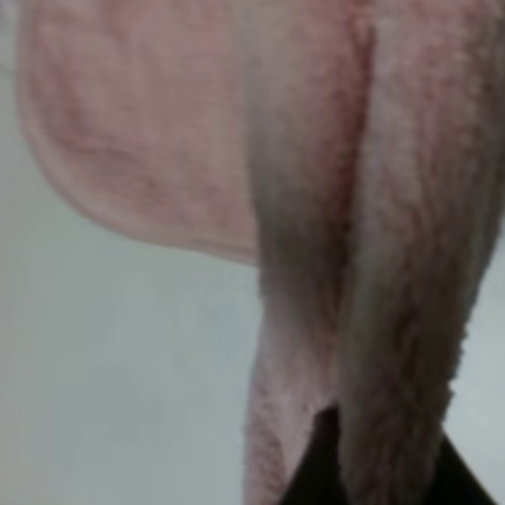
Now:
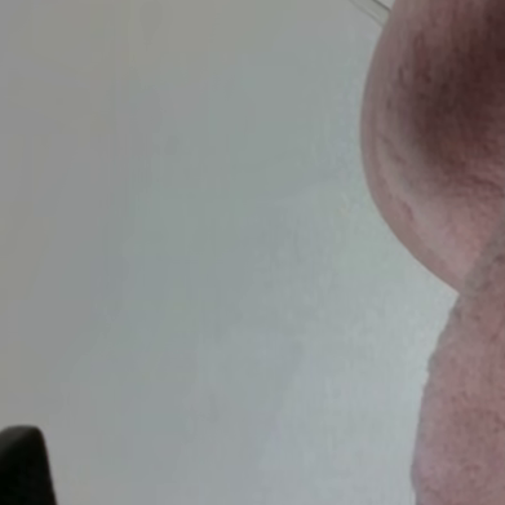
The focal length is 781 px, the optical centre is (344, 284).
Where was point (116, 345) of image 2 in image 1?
out of view
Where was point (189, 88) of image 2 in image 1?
out of view
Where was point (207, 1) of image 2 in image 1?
out of view
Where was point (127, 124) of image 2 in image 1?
out of view
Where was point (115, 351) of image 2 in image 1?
out of view
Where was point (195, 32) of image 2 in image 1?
out of view
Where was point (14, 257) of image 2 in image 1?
out of view
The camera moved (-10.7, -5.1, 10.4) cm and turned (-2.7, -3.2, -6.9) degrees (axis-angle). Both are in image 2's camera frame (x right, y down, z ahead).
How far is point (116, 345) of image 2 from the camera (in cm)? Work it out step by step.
Match in image 1: out of view, so can't triangulate
Depth ~ 25.3 cm
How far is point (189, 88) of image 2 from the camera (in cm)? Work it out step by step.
Match in image 1: out of view, so can't triangulate
Depth ~ 20.9 cm
